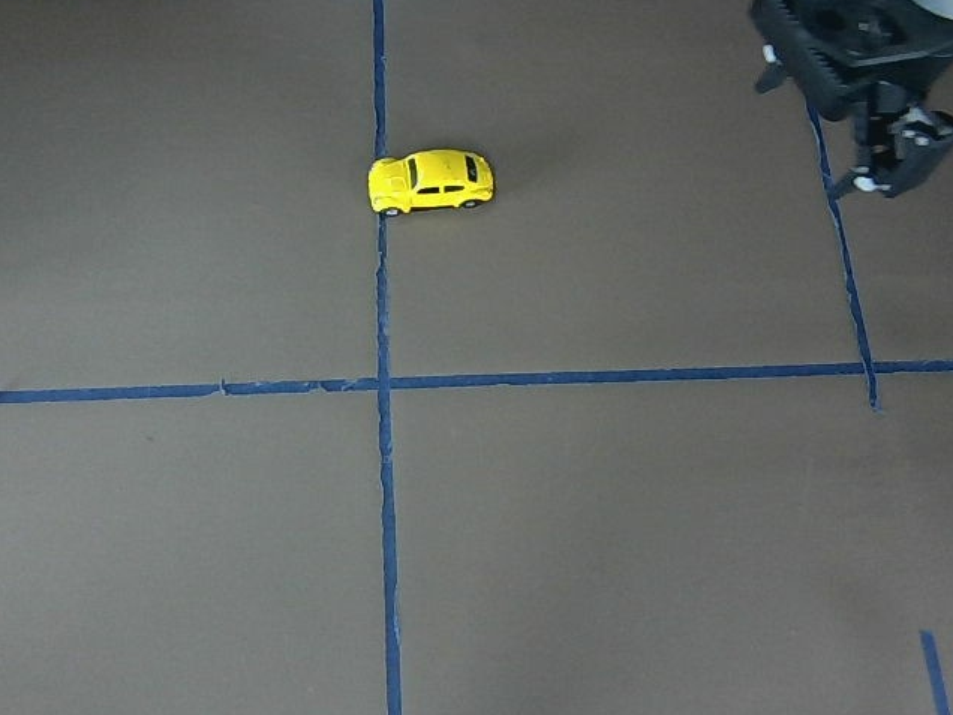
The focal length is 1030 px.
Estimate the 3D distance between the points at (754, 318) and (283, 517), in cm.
41.9
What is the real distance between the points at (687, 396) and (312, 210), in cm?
35.1
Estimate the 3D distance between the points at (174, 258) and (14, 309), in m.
0.133
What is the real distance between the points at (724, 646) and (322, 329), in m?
0.393
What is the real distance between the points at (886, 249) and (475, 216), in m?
0.359
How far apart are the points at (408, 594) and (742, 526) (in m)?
0.263
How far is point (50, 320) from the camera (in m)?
0.844
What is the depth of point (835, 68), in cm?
53.6
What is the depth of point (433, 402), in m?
0.829
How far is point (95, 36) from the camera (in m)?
0.961
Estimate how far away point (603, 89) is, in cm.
96.0
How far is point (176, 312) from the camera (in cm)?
84.8
